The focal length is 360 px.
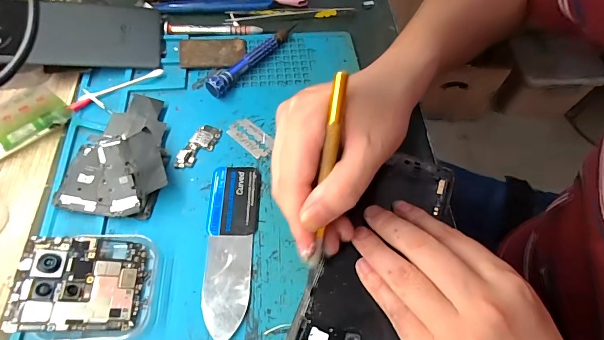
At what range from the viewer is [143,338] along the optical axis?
218 millimetres

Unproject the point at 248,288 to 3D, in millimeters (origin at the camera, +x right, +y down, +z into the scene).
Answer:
(-35, 77, 237)

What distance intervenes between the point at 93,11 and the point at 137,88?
0.098 meters

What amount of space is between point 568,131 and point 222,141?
1.413 meters

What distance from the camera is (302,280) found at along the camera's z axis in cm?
24.0

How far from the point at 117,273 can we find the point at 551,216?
393mm

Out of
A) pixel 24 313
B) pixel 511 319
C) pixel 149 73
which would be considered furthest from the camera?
pixel 149 73

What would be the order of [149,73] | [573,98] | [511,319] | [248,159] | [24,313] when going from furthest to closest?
[573,98], [149,73], [248,159], [24,313], [511,319]

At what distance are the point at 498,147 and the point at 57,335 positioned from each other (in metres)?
1.420

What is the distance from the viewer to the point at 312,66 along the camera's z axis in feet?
1.123

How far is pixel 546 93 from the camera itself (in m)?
1.210

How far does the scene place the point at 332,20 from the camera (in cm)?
37.9

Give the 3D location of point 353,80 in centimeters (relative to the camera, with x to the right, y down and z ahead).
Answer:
(3.0, -5.3, 21.4)

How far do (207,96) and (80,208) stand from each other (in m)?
0.133

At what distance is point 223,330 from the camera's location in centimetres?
22.1

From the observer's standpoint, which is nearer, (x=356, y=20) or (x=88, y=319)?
(x=88, y=319)

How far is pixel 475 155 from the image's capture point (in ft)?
4.371

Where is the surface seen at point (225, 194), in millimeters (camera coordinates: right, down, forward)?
(-57, 18, 269)

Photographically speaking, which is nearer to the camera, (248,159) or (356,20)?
(248,159)

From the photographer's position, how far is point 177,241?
251 millimetres

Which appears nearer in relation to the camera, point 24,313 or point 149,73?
point 24,313

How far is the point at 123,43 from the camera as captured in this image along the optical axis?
332mm

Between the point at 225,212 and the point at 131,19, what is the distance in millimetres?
221
